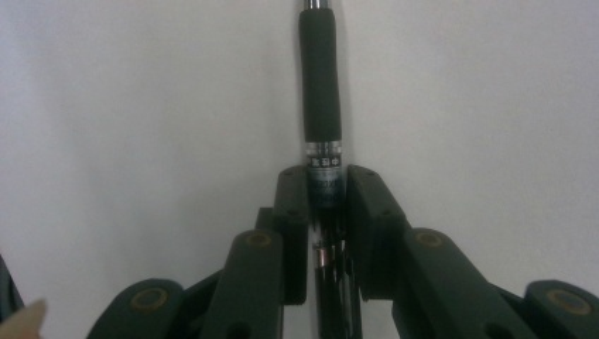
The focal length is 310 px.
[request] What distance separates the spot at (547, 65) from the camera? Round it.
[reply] Around 10 cm.
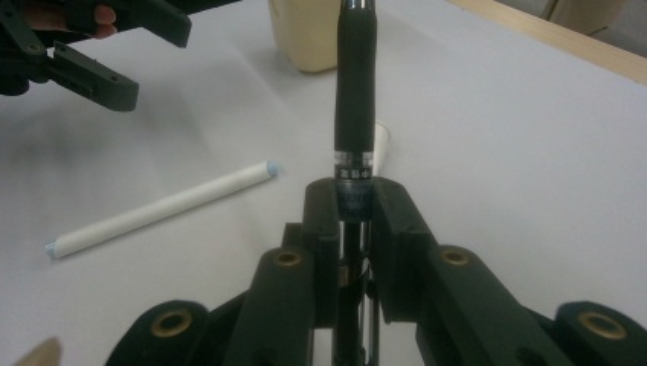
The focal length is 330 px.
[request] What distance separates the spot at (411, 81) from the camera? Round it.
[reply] Around 31 cm.
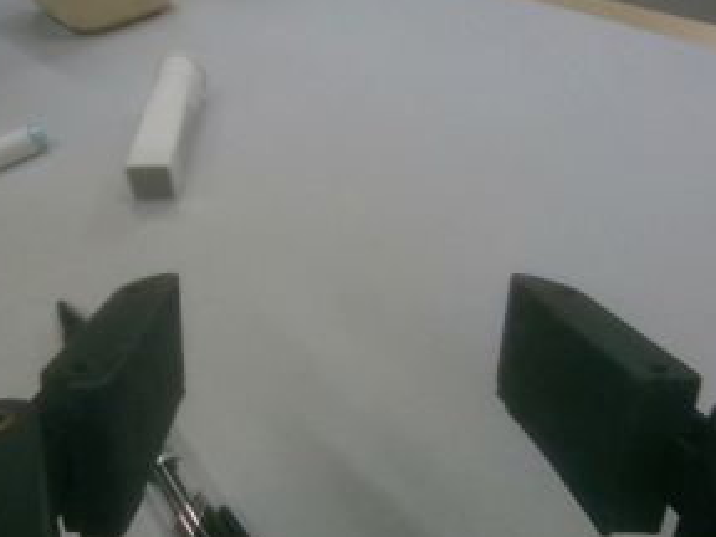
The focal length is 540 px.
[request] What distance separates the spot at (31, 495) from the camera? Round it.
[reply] Around 5 cm.
